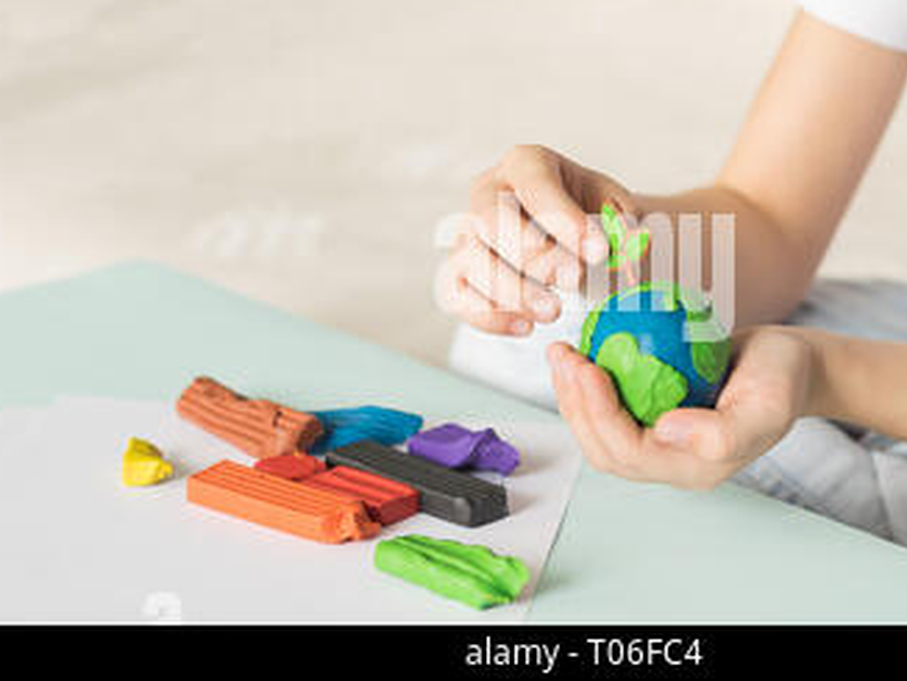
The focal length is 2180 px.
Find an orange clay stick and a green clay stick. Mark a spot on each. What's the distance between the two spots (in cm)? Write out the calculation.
Orange clay stick: pixel (279, 504), depth ≈ 79.0 cm
Green clay stick: pixel (454, 571), depth ≈ 75.3 cm
Difference across the image ≈ 6.9 cm
Depth difference = 79.0 − 75.3 = 3.7 cm
Straight-line distance = √(difference across the image² + depth difference²) = √(6.9² + 3.7²) = 7.8 cm
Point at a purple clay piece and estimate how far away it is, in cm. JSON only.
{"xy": [466, 448], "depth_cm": 83.9}
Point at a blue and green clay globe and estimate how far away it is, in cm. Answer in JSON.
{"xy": [657, 348], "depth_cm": 76.2}
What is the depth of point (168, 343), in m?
0.968
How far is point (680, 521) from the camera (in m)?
0.822
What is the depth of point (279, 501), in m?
0.793
